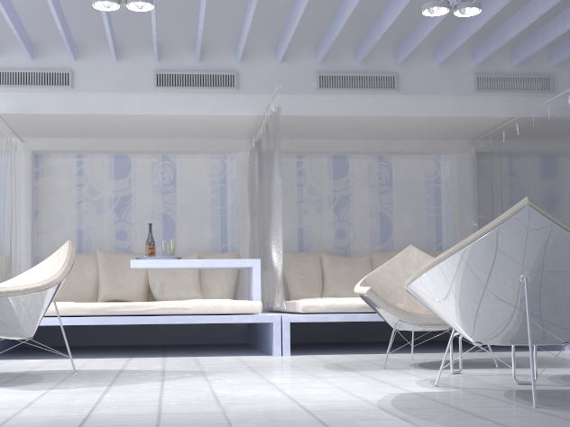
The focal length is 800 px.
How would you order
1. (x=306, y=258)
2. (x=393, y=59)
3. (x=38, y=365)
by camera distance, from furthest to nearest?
(x=306, y=258) → (x=393, y=59) → (x=38, y=365)

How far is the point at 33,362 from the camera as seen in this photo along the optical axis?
17.2ft

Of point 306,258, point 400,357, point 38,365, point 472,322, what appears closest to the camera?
point 472,322

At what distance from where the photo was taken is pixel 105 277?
24.2 ft

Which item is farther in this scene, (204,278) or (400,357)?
(204,278)

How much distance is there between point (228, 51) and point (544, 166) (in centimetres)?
278

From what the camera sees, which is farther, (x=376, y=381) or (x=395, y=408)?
(x=376, y=381)

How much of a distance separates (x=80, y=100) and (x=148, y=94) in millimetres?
573

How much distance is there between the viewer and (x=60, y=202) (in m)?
7.79

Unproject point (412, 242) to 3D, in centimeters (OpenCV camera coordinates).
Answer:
(129, 30, 825)

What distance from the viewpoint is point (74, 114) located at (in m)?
6.74

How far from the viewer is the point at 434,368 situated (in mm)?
4562

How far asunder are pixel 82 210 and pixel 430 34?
12.0ft

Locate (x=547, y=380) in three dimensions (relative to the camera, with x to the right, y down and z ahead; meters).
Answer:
(1.25, 0.80, 3.85)

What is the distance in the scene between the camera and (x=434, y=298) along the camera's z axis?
3.27 metres

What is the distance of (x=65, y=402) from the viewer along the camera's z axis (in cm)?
307

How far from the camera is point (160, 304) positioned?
223 inches

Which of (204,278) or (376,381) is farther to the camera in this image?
(204,278)

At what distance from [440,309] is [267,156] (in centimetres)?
335

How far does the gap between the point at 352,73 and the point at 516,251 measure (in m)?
4.27

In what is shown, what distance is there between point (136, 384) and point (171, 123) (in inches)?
149

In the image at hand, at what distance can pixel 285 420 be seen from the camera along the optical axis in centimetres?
258

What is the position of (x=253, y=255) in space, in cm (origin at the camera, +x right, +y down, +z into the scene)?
(-29, 39, 740)
